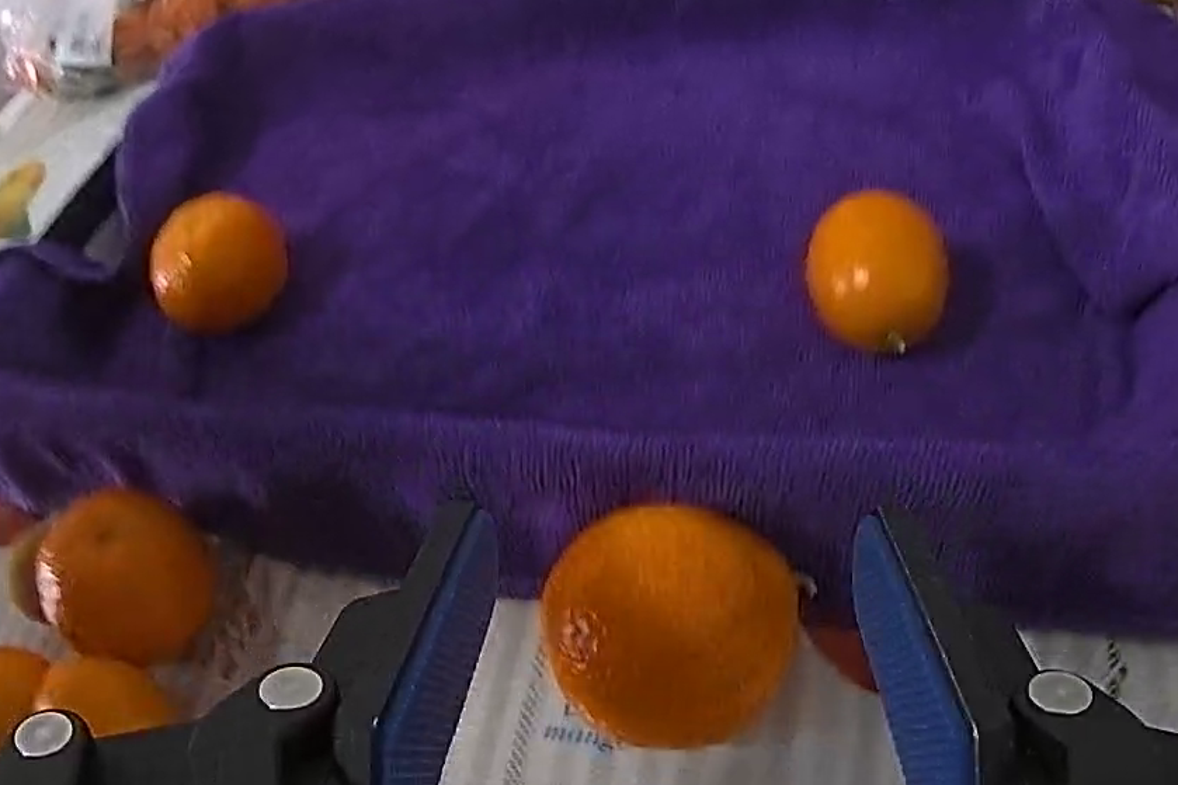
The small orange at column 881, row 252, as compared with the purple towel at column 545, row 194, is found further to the right in the image.
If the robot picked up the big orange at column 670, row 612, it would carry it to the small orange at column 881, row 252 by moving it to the right in the frame.
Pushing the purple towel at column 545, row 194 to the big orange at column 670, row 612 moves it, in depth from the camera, closer
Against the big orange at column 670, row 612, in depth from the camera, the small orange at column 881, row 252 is farther.
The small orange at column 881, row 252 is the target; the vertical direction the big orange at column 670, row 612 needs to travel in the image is up.
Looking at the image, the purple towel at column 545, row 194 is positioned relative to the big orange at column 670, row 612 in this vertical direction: up.
